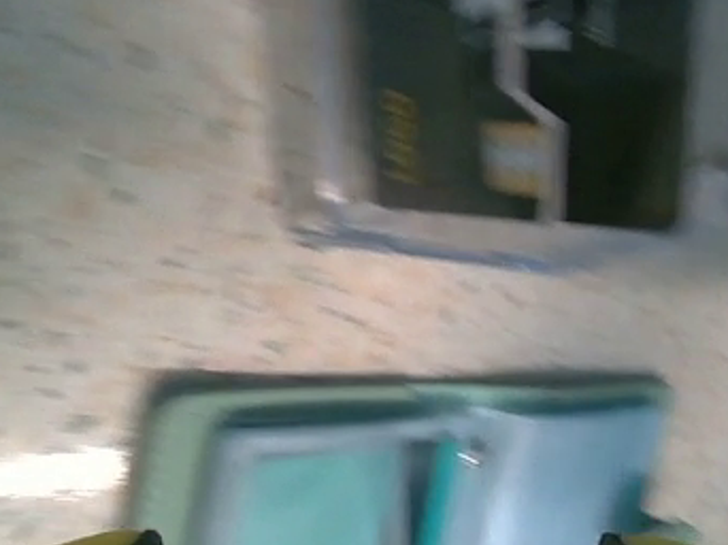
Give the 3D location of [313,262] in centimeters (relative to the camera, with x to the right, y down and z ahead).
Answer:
(-0.9, -0.2, 15.5)

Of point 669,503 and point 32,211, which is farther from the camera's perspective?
point 669,503

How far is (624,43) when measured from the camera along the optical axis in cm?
11.3

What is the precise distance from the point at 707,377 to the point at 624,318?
55 millimetres

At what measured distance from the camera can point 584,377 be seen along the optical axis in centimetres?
21.6

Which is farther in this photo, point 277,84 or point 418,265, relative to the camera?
point 418,265

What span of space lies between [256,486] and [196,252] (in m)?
0.043

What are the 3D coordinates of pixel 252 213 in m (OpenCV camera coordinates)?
(-0.019, -0.010, 0.144)

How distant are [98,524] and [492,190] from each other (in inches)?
3.42

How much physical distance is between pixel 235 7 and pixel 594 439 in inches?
5.51

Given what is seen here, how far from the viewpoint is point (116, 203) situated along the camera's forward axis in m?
0.129

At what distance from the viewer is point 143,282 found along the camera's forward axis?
0.135 meters

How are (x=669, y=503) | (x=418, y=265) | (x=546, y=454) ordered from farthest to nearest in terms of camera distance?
(x=669, y=503)
(x=546, y=454)
(x=418, y=265)

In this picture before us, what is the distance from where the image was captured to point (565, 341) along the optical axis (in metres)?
0.207

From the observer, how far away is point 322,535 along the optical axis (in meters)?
0.159

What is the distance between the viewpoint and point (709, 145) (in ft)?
0.391

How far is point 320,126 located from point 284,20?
2.0 cm

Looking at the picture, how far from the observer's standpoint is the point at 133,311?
135mm

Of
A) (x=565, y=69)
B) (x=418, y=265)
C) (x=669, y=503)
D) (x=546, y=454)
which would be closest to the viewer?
(x=565, y=69)

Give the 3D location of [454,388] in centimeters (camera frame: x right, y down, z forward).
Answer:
(2.0, 2.6, 18.5)

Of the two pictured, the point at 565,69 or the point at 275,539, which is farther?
the point at 275,539

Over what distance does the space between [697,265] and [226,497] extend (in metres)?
0.155

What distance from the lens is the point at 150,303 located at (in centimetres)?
13.7
